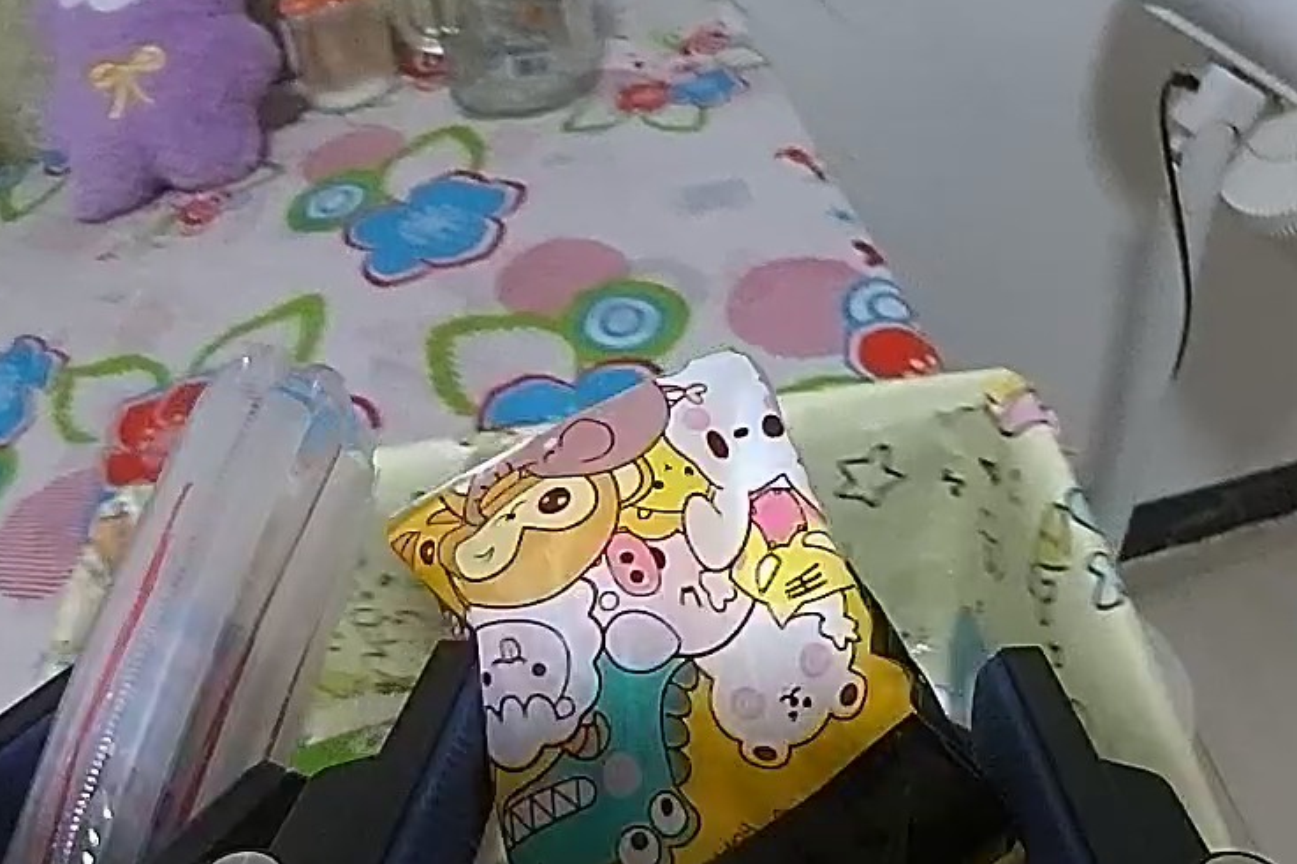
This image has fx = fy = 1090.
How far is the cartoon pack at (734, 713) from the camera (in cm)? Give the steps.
Physical size ≈ 4.6 cm
Opposite edges: (493, 809), (906, 646)
Size in the image = √((906 - 493)² + (809 - 646)²) = 444 px
Distance = focal length × physical size / size in the image = 1090 × 4.6 / 444 = 11.3 cm
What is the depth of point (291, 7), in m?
0.524
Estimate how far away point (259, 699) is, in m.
0.119
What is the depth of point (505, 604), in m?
0.113
